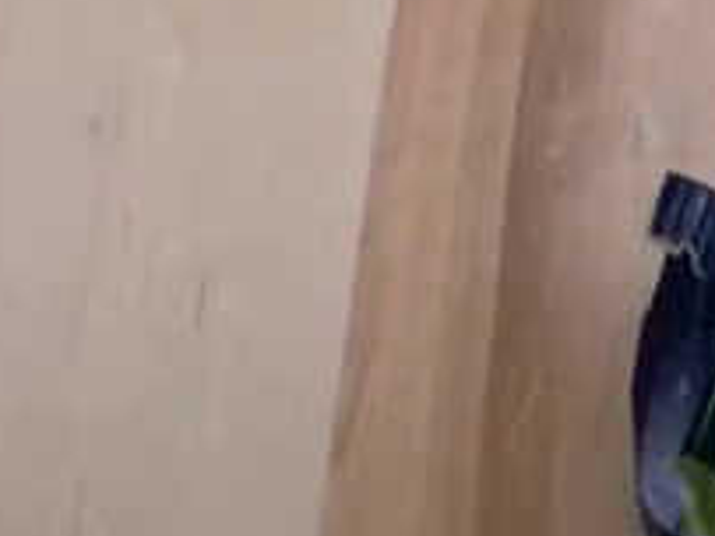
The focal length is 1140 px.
> Guess how far the surface at <501, 456> is from the lens. Use inches.
Around 4.3 inches
> camera to the surface at <188, 266> distance pls
Use inches.
Around 4.5 inches
> What's the depth to the surface at <346, 22> (inches)?
Around 4.6 inches
> What is the distance between the surface at <501, 456> and the surface at <346, 22>, measured point to point (inches)?
Around 1.7 inches
> From where this photo was taken, how far away is the surface at <107, 389> (inches)?
Around 4.5 inches
> I'd like the distance from the camera to the surface at <332, 467>. Use inches.
Around 4.3 inches
> Say the depth of the surface at <392, 47>. Use inches.
Around 4.5 inches
